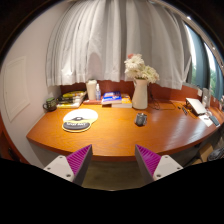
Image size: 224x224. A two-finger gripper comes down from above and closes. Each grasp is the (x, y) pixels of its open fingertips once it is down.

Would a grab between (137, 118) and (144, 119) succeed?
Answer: No

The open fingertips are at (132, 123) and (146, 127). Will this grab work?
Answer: No

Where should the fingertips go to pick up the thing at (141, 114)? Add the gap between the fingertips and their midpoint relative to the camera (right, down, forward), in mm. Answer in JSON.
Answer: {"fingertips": [[134, 118], [147, 122]], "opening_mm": 81, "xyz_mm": [167, 51, 488]}

